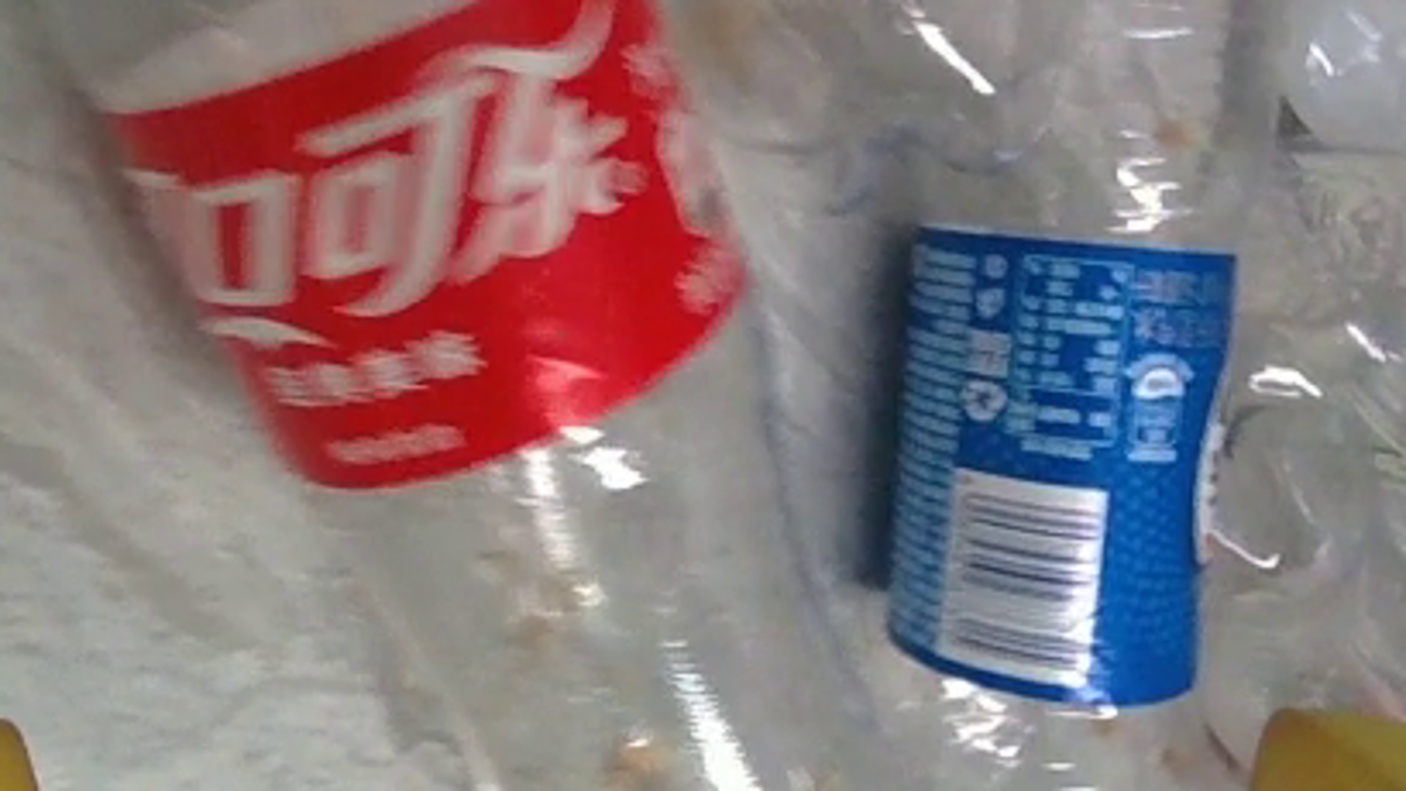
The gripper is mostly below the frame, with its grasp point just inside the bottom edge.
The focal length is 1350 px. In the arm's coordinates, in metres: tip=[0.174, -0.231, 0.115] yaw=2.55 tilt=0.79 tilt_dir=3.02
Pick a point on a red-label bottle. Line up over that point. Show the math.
Red-label bottle: at (424, 249)
Where the gripper would land: (90, 491)
Offset right in the image ≈ 0.013 m
Offset up in the image ≈ 0.034 m
Image right, in the arm's axes = (cos(yaw), sin(yaw)) = (cos(2.55), sin(2.55)) = (-0.830, 0.558)
Image up, in the arm's axes = (-sin(yaw), cos(yaw)) = (-0.558, -0.830)
Move = offset right × image right + offset up × image up = 0.013 × (-0.830, 0.558) + 0.034 × (-0.558, -0.830) = (-0.030, -0.021) m
Target = tip + move = (0.174, -0.231) + (-0.030, -0.021) = (0.144, -0.252) m
Length of the move = √((-0.030)² + (-0.021)²) = 0.037 m
Already lined up (within 0.02 m)? 0.037 ≥ 0.02, so no
